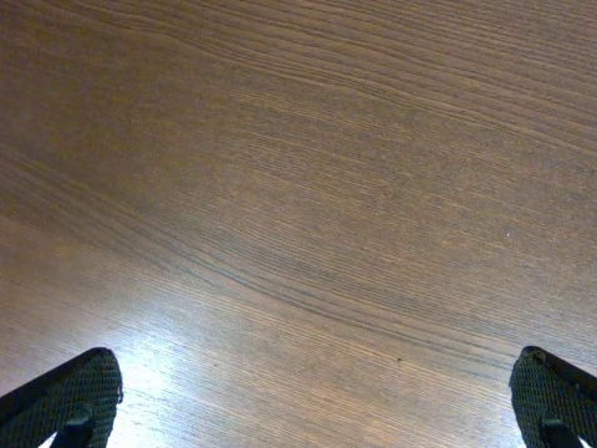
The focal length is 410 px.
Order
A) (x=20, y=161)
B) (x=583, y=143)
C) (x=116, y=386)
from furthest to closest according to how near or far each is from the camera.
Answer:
(x=20, y=161), (x=583, y=143), (x=116, y=386)

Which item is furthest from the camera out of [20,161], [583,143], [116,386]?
[20,161]

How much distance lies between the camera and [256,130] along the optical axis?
0.305 metres

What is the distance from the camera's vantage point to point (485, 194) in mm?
271

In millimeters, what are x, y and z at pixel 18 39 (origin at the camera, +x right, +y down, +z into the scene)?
(-231, -152, 344)

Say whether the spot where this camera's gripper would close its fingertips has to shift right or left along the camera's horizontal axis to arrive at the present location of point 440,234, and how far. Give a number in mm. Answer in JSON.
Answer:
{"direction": "right", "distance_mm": 97}

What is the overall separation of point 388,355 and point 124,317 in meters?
0.223

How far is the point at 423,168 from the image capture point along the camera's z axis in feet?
0.915

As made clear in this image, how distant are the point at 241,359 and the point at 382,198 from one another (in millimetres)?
172

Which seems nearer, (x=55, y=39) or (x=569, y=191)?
(x=569, y=191)

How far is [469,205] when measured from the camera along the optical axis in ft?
0.900

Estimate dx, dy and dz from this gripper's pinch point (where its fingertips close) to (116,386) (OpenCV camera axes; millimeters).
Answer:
(-48, 5, 3)

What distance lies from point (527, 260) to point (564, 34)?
149 mm

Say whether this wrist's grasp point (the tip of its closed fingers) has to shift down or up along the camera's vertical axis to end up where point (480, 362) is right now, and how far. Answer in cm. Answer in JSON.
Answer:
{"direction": "down", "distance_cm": 6.7}

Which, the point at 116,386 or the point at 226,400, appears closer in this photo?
the point at 116,386

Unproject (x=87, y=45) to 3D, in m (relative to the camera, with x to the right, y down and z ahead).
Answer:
(-0.167, -0.142, 0.330)

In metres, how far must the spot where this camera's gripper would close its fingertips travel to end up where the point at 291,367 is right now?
0.240

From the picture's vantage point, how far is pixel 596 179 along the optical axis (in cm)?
25.3

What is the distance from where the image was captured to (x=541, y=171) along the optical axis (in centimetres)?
26.1

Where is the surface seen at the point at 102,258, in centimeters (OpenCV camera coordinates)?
(-16.5, 2.9, 35.0)

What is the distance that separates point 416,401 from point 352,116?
0.218 m

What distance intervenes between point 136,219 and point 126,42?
0.139m

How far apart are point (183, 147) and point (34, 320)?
0.216m

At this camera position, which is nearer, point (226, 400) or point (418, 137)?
point (418, 137)

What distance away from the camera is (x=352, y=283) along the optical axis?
301 mm

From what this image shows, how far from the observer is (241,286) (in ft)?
1.060

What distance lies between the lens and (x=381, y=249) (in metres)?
0.293
